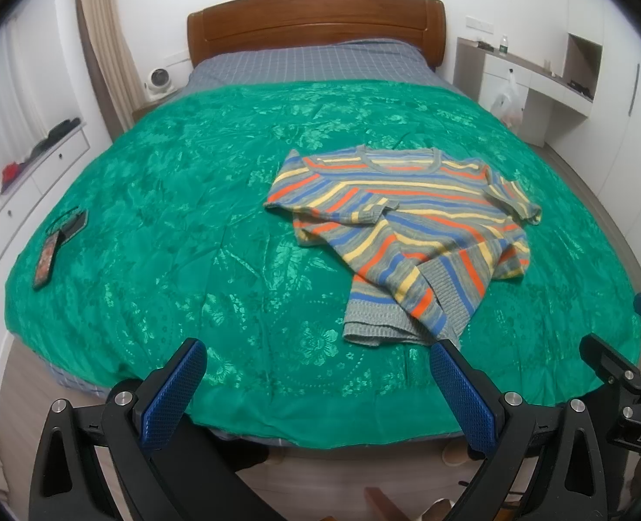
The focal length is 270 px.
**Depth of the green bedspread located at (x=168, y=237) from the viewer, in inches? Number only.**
15.0

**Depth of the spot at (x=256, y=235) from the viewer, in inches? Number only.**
14.4

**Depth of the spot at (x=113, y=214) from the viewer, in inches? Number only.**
17.2

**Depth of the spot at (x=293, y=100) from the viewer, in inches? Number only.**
31.6

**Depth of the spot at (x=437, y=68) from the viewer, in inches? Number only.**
62.0

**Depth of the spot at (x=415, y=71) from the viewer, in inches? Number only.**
46.2

